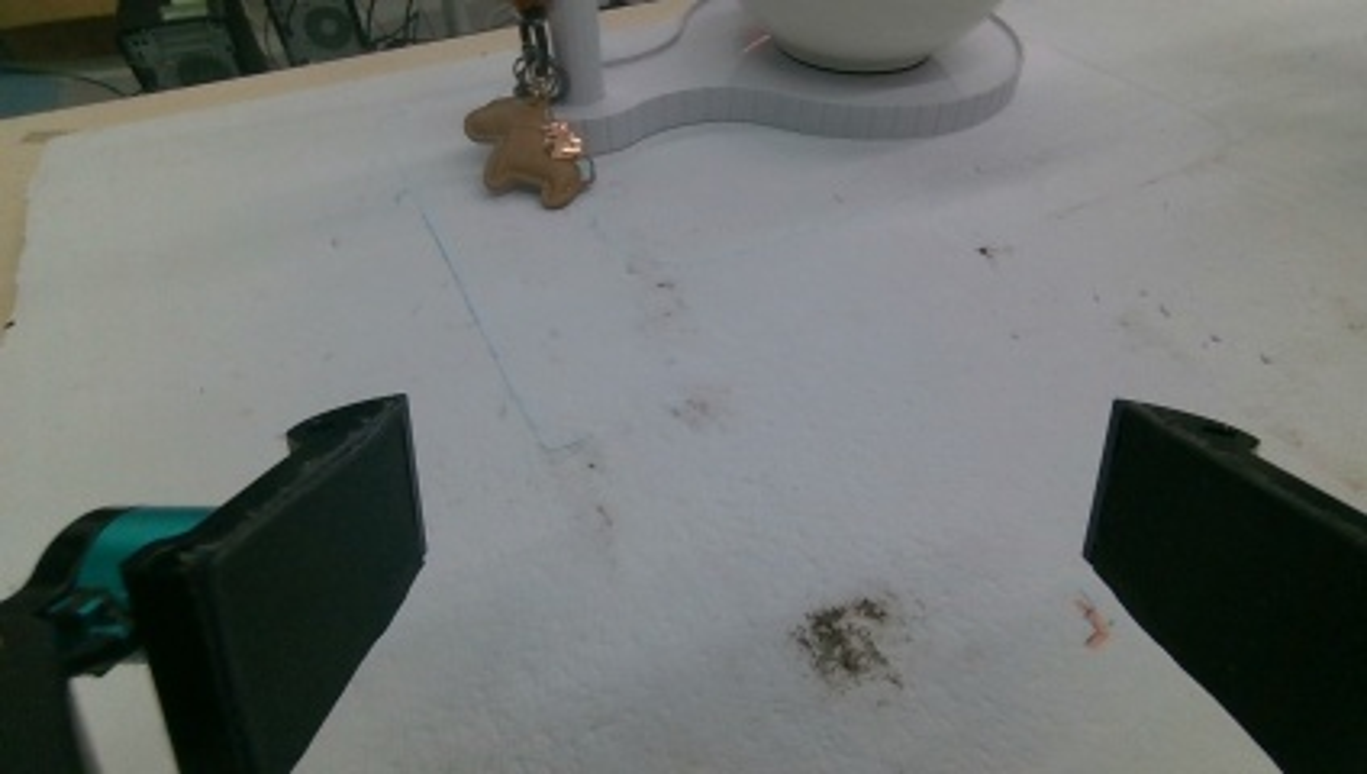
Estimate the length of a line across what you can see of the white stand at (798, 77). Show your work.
True size ~ 20.1 cm
Opposite edges: (572, 77), (1017, 77)
Size in the image = 1017 - 572 = 445 px
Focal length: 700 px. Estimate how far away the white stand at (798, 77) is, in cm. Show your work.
Depth = focal length * true size / size in the image = 700 * 20.1 / 445 = 31.6 cm
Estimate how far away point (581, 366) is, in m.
0.208
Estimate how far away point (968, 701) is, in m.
0.144
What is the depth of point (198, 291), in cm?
23.1
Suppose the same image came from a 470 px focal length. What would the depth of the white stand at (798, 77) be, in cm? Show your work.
Depth = focal length * true size / size in the image = 470 * 20.1 / 445 = 21.2 cm
